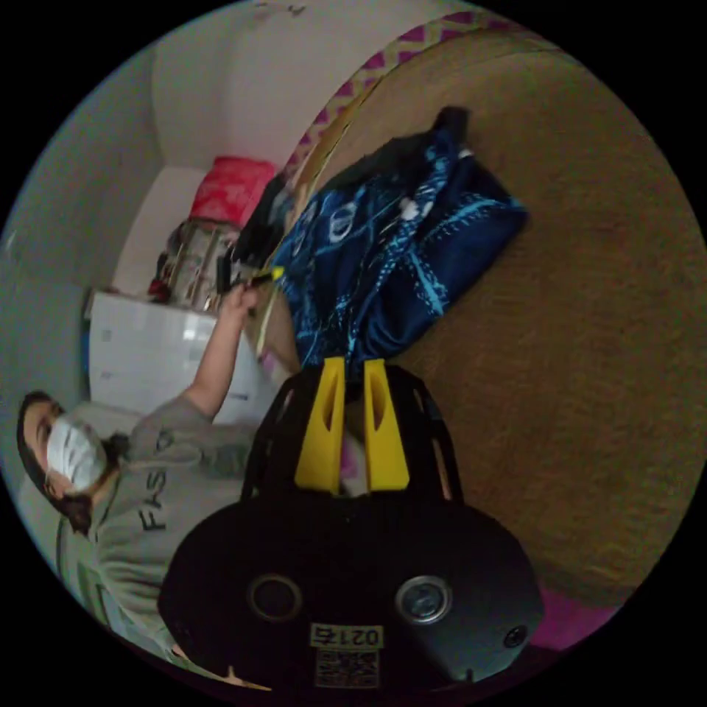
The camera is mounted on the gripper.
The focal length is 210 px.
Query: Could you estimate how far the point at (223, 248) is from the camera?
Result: 109.2 in
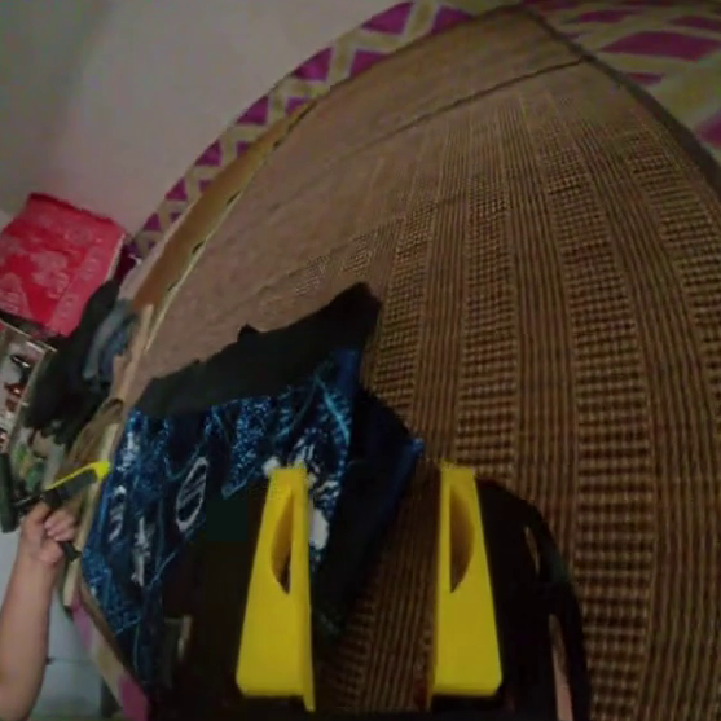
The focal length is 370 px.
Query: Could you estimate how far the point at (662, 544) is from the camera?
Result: 4.6 in
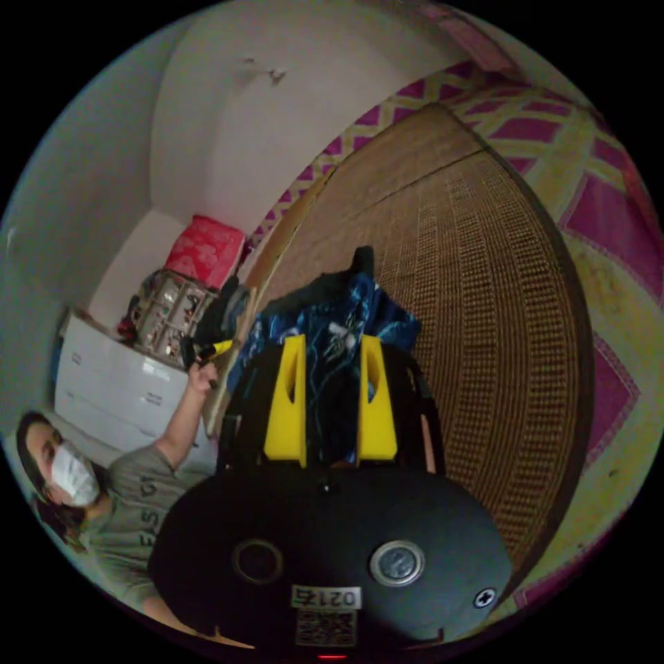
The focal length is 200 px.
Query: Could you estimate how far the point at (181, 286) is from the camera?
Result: 112.9 in
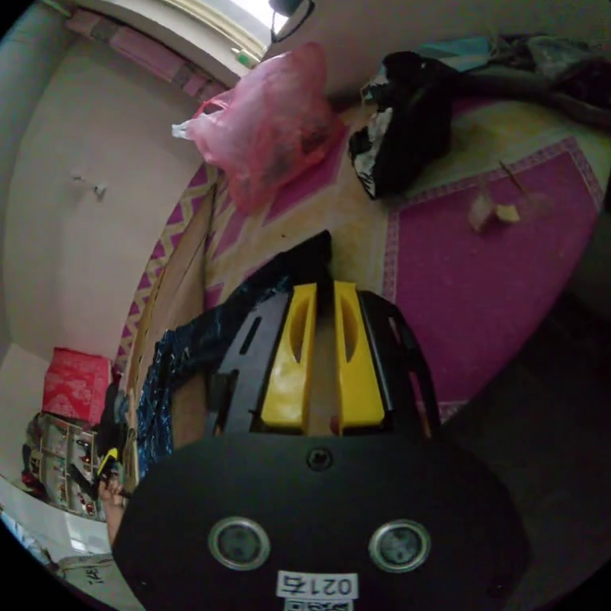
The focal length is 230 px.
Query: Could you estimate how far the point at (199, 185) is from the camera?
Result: 77.4 in
